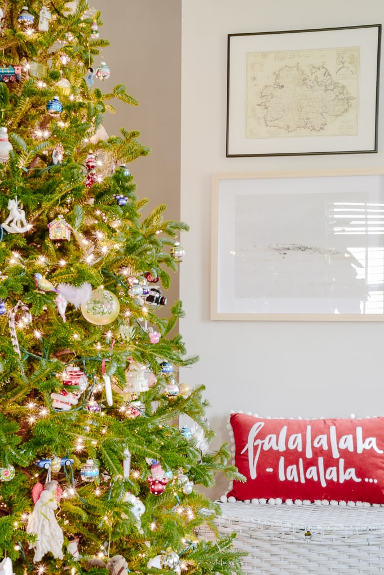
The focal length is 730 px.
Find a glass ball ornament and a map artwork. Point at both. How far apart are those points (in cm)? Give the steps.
Glass ball ornament: pixel (101, 307), depth ≈ 142.6 cm
Map artwork: pixel (302, 92), depth ≈ 223.6 cm
Offset in the image plane ≈ 82.2 cm
Depth offset = 223.6 - 142.6 = 81.0 cm
Distance = √(offset in the image plane² + depth offset²) = √(82.2² + 81.0²) = 115.4 cm
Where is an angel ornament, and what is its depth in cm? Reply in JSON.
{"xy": [46, 523], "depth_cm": 138.0}
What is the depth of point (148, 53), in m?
2.668
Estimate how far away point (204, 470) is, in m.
1.648
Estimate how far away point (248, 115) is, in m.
2.267
